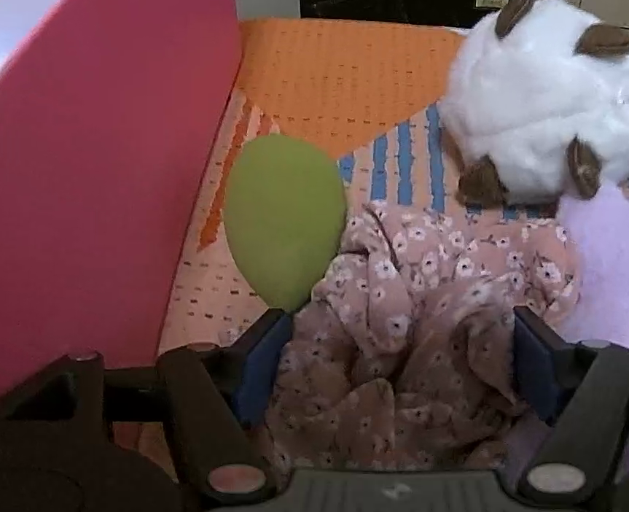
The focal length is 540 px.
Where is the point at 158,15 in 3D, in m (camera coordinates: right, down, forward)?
(-0.050, -0.071, 0.150)

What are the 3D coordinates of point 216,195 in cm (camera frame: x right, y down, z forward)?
(-3.9, -2.3, 21.1)

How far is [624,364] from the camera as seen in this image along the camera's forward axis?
0.089 m

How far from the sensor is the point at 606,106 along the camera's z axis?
0.147 m

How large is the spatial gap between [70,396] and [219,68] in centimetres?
17.2

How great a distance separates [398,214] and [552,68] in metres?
0.068

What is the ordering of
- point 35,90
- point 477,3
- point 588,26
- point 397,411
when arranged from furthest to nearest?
1. point 477,3
2. point 588,26
3. point 397,411
4. point 35,90

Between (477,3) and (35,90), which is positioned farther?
(477,3)

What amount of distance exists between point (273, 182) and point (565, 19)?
0.110m

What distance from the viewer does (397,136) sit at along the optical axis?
227 millimetres

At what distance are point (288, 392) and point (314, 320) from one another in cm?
2.1

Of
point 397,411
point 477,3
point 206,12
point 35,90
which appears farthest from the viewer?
point 477,3

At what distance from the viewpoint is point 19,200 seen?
0.307 feet

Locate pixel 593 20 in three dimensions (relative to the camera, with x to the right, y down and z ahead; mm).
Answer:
(93, -79, 154)

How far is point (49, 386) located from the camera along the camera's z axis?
9.0 cm

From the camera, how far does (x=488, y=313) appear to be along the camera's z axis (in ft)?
0.439

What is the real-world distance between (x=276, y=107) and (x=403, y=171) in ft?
0.227

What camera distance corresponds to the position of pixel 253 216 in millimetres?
162

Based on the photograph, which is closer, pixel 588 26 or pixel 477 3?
pixel 588 26

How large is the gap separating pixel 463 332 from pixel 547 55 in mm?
93

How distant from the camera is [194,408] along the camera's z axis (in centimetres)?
8.3

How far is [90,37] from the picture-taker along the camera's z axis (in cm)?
11.2
